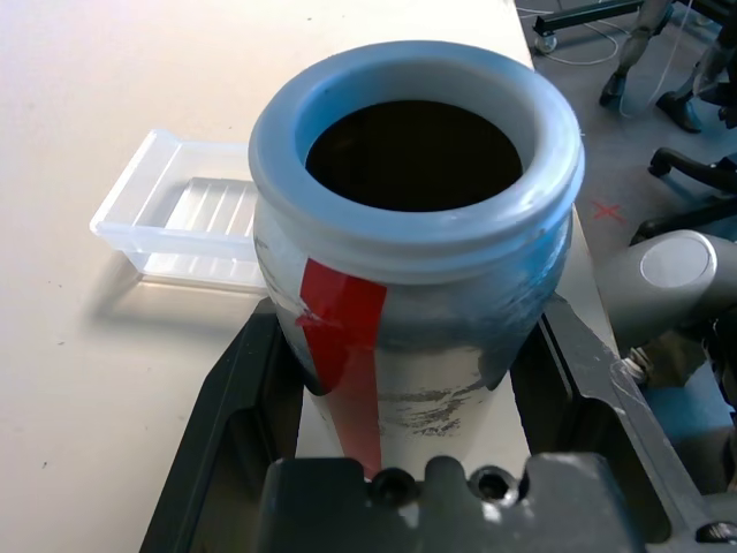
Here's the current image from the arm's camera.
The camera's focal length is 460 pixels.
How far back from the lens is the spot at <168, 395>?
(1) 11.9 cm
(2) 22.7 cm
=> 2
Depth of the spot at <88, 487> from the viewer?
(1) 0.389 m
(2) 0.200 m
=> 2
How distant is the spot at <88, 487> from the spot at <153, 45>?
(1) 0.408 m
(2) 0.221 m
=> 1
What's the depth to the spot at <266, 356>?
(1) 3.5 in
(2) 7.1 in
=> 1
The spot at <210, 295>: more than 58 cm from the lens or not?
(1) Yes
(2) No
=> 2
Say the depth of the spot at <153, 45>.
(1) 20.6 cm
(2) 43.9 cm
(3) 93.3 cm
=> 2
